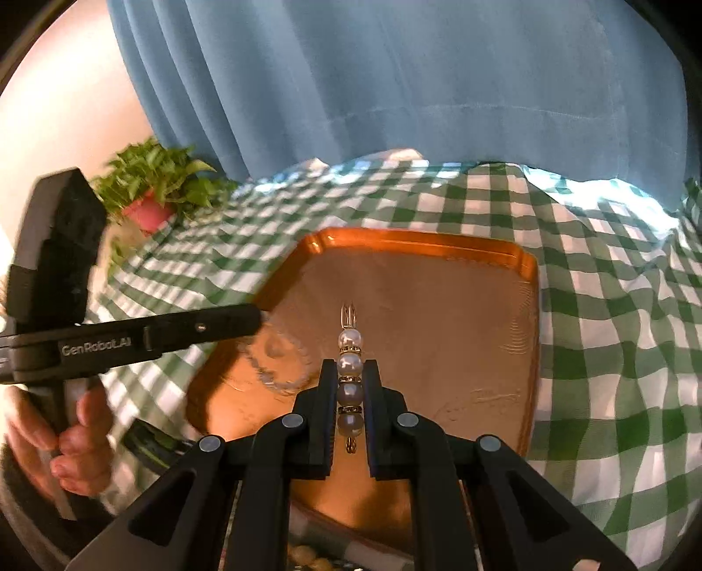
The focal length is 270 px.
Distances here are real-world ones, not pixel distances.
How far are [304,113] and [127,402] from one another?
562 mm

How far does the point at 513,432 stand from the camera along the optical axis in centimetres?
12.5

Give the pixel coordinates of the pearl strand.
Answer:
(350, 352)

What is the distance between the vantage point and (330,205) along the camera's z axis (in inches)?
15.60

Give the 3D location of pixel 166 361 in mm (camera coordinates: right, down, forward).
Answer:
(-209, 72, 251)

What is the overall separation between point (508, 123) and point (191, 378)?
477mm

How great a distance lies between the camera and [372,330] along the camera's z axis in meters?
0.214

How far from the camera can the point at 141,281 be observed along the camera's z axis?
46.0cm

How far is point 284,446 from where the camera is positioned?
64mm

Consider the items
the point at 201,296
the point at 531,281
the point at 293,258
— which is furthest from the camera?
the point at 201,296

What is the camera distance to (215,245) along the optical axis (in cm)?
40.2

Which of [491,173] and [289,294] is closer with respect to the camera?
[289,294]

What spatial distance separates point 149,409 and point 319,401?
0.809ft

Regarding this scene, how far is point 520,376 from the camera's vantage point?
0.148 metres

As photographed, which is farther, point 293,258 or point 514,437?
point 293,258

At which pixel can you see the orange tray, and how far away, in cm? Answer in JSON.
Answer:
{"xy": [518, 258], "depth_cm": 20.9}

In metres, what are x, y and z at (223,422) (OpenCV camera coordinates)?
(-0.102, 0.101, 0.185)

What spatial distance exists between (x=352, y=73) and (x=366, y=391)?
0.490m

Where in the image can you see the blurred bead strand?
[281,365]

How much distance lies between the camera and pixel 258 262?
0.332 meters
